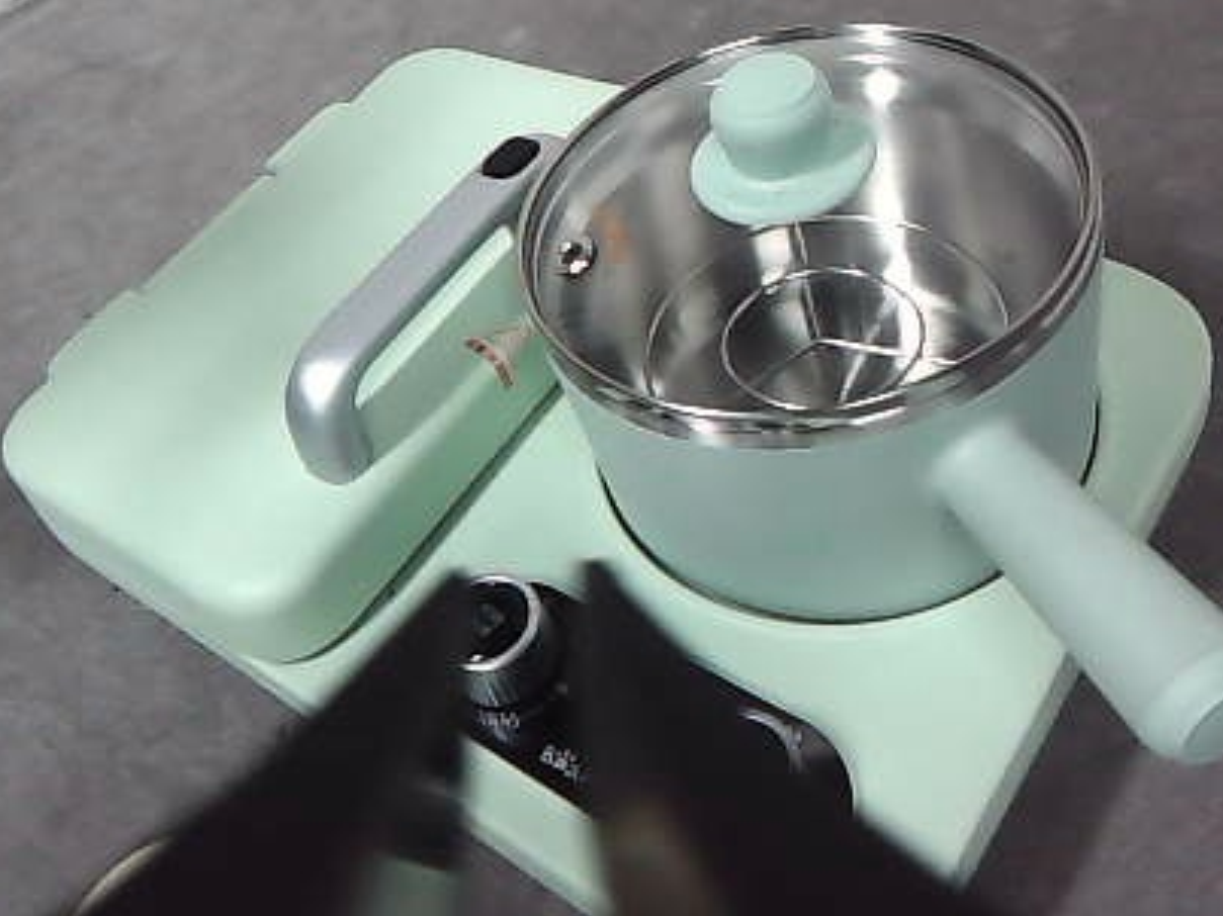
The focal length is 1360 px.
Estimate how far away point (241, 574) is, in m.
0.417
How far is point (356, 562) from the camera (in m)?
0.421
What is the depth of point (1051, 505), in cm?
32.0
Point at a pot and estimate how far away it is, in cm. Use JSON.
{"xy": [808, 259], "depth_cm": 40.7}
